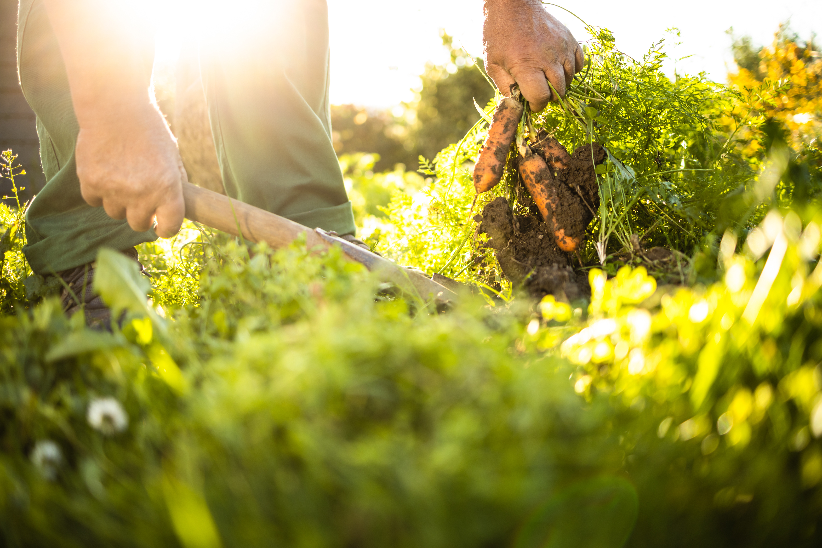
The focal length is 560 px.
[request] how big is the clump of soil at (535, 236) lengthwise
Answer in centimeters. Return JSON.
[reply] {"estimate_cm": 16.3}
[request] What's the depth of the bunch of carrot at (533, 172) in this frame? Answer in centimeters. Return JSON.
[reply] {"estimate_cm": 61.1}
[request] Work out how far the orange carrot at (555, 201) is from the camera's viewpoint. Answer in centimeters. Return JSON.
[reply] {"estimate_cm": 59.5}
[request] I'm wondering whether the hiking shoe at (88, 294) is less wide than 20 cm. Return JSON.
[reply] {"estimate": true}
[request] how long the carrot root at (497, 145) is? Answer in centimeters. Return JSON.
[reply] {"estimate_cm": 11.9}
